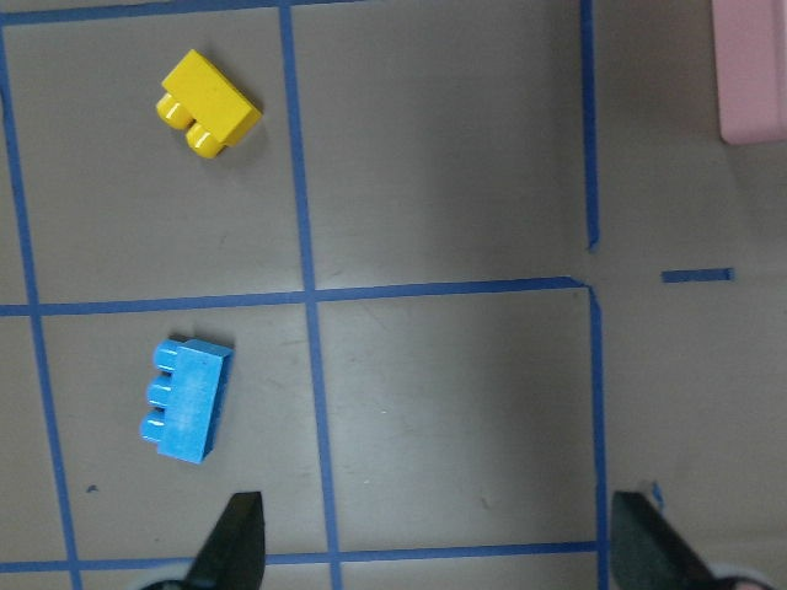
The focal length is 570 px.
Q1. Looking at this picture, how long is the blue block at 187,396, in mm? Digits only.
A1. 101

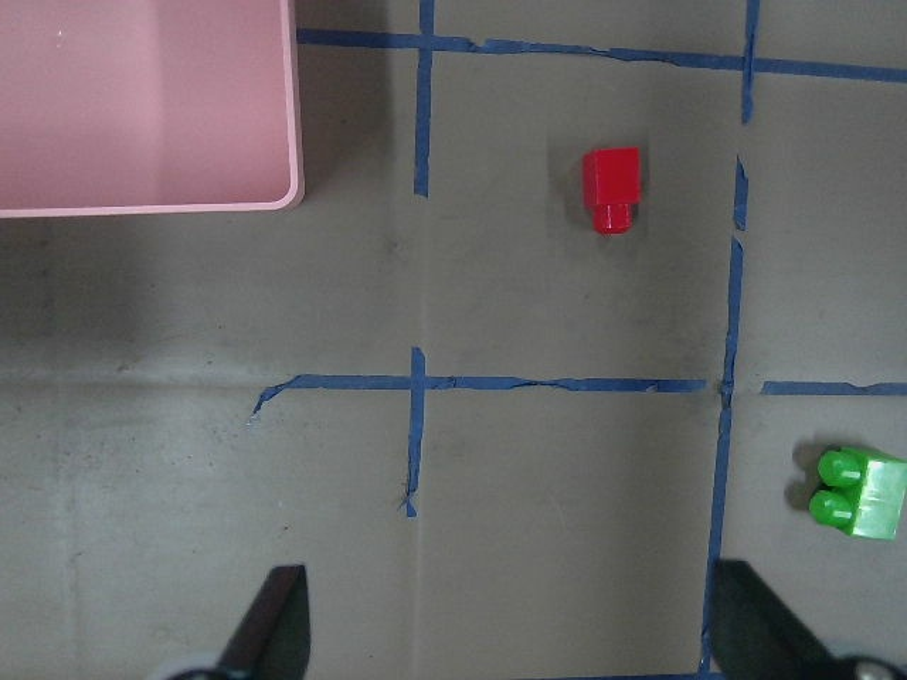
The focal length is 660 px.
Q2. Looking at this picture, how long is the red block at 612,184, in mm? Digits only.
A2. 56

